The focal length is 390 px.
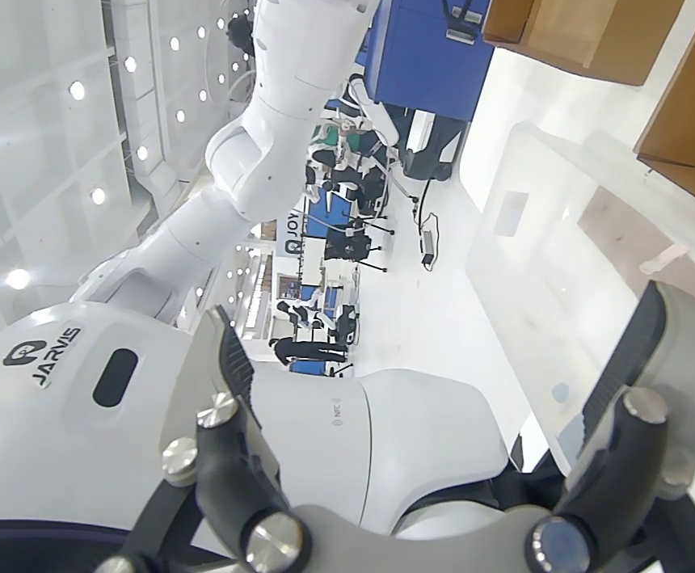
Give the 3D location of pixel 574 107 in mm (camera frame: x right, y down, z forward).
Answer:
(275, -217, 420)

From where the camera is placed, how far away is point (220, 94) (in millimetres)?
6590

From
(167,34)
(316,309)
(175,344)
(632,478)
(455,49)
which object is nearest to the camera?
(632,478)

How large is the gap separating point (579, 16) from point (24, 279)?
5036mm

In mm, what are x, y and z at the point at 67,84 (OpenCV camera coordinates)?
(-2773, -2011, 4099)

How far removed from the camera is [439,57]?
1255 mm

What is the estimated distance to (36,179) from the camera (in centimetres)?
399.9

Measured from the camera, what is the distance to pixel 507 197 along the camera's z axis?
0.435 metres

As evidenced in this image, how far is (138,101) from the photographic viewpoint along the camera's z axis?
5.090 m

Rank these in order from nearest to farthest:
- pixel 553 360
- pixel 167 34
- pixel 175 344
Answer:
pixel 553 360 < pixel 175 344 < pixel 167 34

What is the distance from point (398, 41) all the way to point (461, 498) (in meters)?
1.327

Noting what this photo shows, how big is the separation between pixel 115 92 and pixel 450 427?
18.700 ft

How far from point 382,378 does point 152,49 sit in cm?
603.1

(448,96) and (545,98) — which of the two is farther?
(448,96)

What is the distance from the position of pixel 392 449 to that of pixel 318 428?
92 millimetres

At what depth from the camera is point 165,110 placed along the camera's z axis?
18.213 feet

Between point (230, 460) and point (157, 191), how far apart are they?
6.261m

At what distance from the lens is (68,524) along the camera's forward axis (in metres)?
0.327

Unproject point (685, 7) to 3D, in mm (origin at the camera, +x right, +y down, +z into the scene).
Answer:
(293, -246, 276)

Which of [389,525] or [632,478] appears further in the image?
[389,525]

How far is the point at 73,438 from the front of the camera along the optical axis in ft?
1.134

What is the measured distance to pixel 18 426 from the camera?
33.5 cm

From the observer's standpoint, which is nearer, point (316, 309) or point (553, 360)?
point (553, 360)
